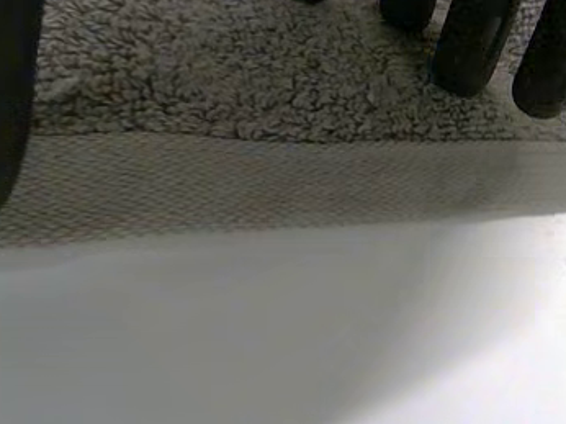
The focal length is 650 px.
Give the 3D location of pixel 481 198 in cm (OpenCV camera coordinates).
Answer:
(4.7, -0.3, 15.1)

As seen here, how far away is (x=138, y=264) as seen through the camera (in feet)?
0.40

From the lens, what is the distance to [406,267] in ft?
0.45

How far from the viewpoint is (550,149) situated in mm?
161

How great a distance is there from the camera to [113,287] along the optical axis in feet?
0.39

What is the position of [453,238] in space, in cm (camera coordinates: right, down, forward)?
(3.8, 0.6, 14.3)

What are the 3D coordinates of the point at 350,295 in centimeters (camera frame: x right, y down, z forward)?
(1.4, 1.7, 13.0)

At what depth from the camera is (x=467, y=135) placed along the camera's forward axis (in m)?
0.15

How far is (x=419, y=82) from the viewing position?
14.9 cm

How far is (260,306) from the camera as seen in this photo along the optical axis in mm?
124

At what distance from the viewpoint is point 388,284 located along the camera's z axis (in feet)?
0.44

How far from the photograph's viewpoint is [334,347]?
12.4cm

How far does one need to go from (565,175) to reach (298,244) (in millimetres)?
78

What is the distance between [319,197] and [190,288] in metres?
0.03

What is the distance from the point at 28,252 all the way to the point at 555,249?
0.376ft
